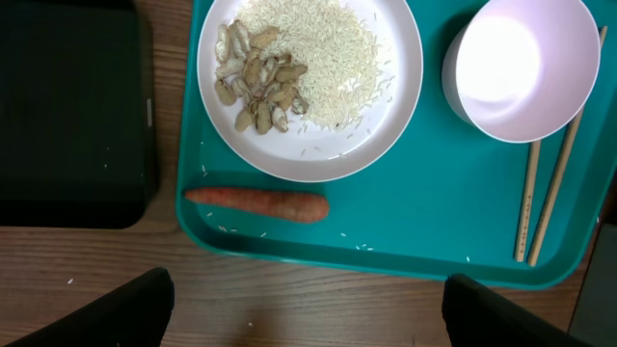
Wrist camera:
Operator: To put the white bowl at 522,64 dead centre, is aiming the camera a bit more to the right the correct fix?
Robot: Yes.
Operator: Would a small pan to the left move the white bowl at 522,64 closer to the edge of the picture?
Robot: Yes.
